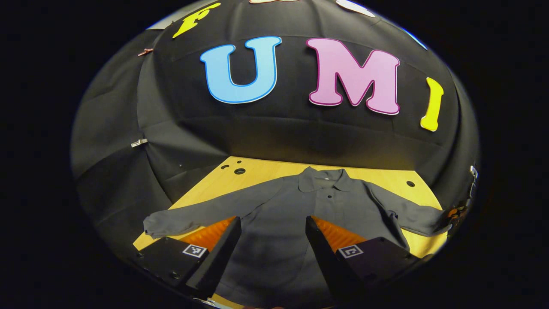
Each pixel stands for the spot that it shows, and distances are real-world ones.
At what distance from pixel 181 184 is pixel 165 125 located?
0.405 metres

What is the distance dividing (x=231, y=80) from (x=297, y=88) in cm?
25.3

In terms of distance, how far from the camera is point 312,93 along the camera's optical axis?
405 millimetres

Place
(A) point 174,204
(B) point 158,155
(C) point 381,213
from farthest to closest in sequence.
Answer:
(B) point 158,155, (A) point 174,204, (C) point 381,213

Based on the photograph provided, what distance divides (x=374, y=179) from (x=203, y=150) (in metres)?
0.882

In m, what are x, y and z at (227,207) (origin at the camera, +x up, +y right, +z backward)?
(-0.183, -0.152, -0.401)

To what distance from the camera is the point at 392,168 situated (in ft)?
1.661

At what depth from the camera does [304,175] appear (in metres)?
0.557

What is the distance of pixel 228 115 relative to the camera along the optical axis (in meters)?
0.539

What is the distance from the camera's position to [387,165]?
508mm

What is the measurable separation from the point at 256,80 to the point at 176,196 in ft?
2.670

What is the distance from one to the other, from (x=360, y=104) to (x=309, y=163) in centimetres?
37.7

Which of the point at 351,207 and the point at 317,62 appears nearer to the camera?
the point at 317,62

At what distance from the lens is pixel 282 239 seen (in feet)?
0.981

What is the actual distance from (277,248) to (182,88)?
81.1 centimetres

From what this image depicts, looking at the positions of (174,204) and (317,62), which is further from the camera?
(174,204)

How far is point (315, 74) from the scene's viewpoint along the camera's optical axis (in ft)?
1.182

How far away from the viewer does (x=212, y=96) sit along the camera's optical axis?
1.608ft

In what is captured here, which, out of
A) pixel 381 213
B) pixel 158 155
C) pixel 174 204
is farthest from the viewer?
pixel 158 155

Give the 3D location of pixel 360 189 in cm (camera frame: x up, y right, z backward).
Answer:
(-14.0, 33.6, -44.3)

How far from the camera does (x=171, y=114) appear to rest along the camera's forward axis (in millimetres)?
573

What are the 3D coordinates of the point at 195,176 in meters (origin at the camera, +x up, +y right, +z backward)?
(-0.125, -0.474, -0.727)
